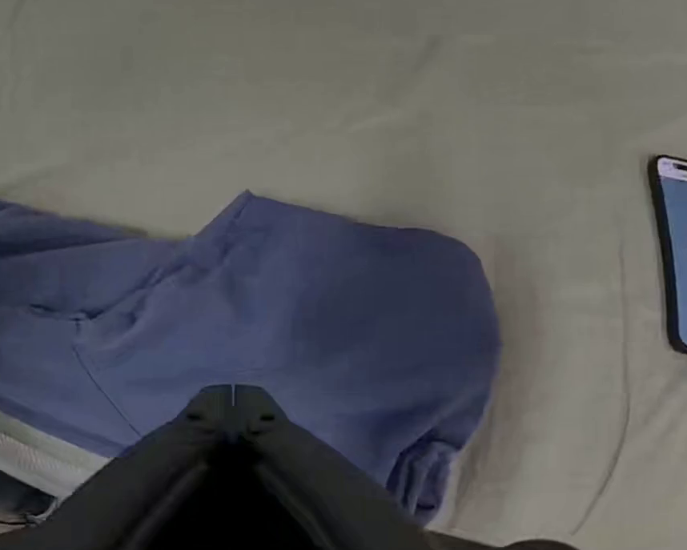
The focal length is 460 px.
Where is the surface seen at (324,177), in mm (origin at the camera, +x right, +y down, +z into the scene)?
(-12, -65, 302)

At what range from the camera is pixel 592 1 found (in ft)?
1.236

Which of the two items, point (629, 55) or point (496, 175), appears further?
point (629, 55)

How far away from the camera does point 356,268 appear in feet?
0.831

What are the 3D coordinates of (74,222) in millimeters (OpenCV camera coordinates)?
(-187, -32, 278)

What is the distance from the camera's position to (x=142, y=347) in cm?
24.0

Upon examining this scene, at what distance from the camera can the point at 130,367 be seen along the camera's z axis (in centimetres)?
23.9

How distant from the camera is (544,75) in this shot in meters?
0.339

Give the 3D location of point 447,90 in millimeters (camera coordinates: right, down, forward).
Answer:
(85, -138, 331)

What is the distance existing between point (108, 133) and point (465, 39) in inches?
12.33

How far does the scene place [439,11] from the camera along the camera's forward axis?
36.5 centimetres

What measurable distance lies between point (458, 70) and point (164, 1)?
0.299m

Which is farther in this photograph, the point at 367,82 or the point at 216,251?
the point at 367,82

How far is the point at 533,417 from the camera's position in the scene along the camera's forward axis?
25.3 centimetres

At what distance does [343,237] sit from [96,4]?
1.280ft

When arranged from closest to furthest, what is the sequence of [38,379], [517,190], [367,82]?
[38,379] → [517,190] → [367,82]

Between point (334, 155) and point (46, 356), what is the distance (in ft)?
0.768

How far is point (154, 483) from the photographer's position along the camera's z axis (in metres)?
0.068

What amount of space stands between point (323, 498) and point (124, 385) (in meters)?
0.208

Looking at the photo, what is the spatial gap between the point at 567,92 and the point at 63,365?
0.421 m

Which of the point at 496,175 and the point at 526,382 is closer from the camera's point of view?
the point at 526,382

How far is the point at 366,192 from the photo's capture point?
0.299 m

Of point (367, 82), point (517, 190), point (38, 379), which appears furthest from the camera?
point (367, 82)
